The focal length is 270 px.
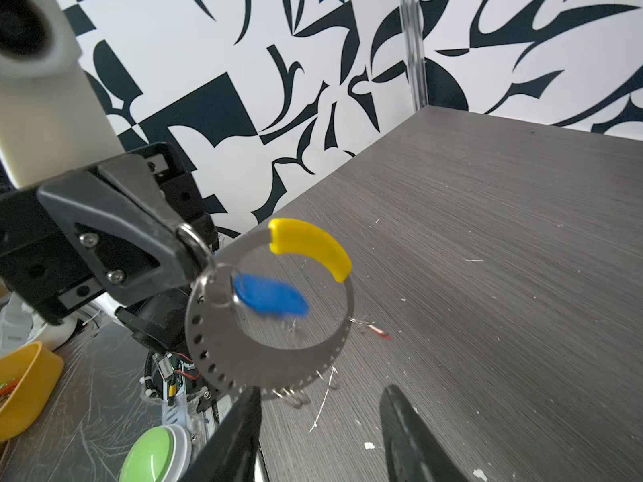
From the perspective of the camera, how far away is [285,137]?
695 millimetres

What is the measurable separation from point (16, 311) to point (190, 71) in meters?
0.677

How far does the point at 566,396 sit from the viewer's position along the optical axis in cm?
26.2

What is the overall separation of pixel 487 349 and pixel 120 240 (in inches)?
14.32

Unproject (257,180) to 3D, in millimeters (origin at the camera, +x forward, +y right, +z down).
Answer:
(712, -168, -149)

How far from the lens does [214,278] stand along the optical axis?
0.367ft

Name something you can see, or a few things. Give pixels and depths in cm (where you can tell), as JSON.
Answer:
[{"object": "keyring", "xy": [221, 358]}, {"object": "table", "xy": [539, 250], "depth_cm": 37.0}, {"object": "blue tag", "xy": [266, 296]}]

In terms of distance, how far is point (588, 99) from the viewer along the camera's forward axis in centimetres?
48.5

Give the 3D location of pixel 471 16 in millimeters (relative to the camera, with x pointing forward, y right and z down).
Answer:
(582, 320, -449)

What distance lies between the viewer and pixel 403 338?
1.174 feet

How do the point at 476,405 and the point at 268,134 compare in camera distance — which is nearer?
the point at 476,405

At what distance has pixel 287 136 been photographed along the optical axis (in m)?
0.698

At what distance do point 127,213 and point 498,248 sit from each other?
44.0 cm

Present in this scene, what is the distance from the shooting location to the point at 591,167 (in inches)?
16.96

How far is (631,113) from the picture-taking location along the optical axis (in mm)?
448

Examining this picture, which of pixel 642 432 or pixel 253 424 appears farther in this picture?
pixel 642 432

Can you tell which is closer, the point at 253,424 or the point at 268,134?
the point at 253,424

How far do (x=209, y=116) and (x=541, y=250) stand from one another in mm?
652
